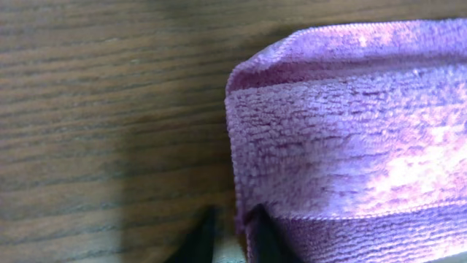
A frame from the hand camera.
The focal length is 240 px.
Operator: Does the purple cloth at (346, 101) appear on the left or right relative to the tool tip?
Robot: Right, no doubt.
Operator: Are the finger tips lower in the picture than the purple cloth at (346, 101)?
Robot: Yes.
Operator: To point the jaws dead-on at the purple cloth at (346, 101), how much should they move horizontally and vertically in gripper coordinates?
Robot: It's 2.0 in to the right and 1.5 in up.
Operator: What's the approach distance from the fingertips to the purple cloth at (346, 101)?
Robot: 1.3 in along the approach axis.
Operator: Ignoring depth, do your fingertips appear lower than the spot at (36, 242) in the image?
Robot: No.
